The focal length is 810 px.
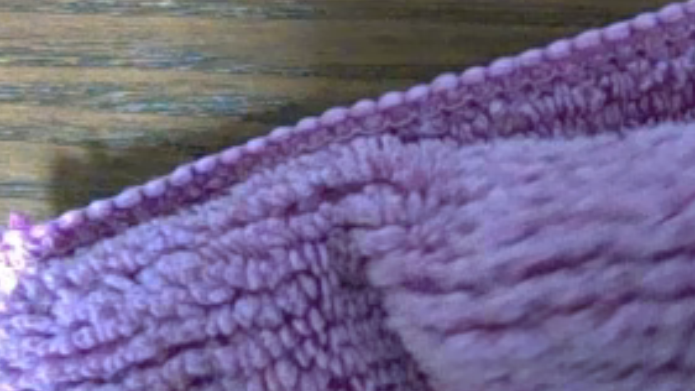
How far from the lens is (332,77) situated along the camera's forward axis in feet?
0.297

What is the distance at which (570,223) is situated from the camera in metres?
0.067

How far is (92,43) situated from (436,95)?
0.039 m

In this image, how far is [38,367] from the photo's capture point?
76mm

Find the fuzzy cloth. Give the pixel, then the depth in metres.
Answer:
[683, 327], 0.065 metres

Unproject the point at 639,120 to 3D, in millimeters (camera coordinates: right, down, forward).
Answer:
(28, -7, 75)

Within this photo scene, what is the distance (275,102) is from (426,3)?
0.77 inches

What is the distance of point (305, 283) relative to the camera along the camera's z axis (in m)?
0.074

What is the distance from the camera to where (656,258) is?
65 millimetres

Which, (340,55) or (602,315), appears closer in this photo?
(602,315)

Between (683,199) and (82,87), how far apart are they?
0.066 metres

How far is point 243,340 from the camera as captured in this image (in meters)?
0.073

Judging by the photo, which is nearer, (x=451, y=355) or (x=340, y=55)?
(x=451, y=355)

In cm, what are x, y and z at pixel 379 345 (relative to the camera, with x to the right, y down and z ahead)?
(0.3, 1.4, 7.2)

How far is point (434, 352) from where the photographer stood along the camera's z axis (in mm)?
70

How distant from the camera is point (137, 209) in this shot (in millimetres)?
84
